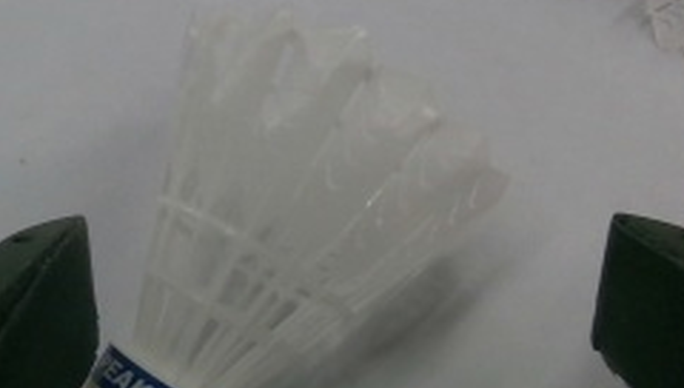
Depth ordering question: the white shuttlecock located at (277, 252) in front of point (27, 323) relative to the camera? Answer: no
